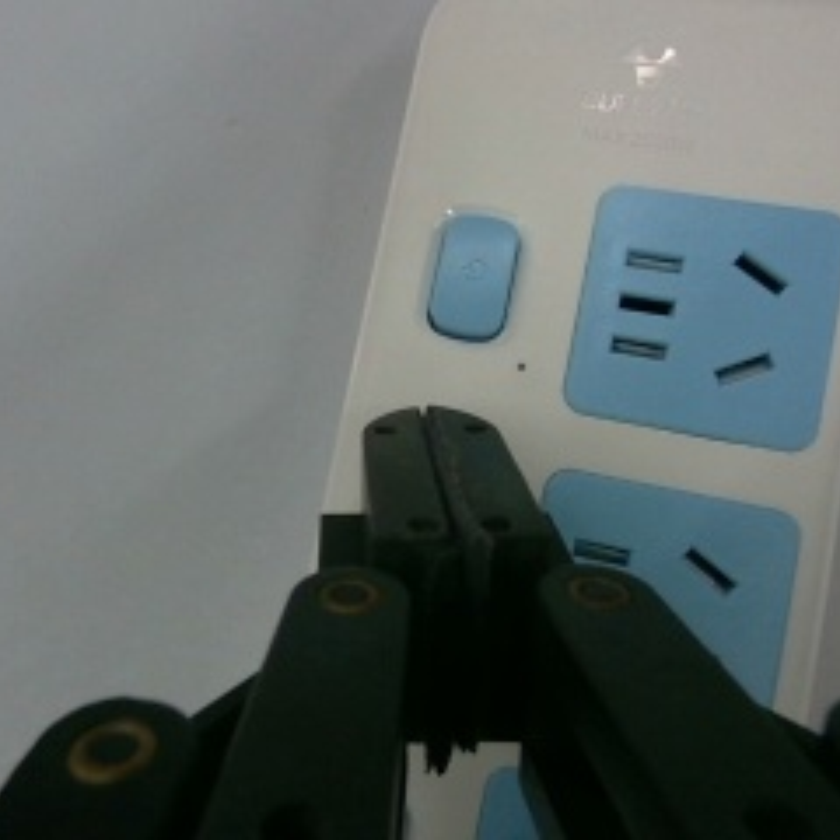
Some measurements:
Prompt: Suppose a fan blew on the power strip from the side that faces away from the centre of the picture. Which way would it get pushed, right or left?
Response: Left.

Prompt: If I tell you to grab whichever is farther right in the image, which do you take, the blue button at x=474, y=257 or the power strip?
Response: The power strip.

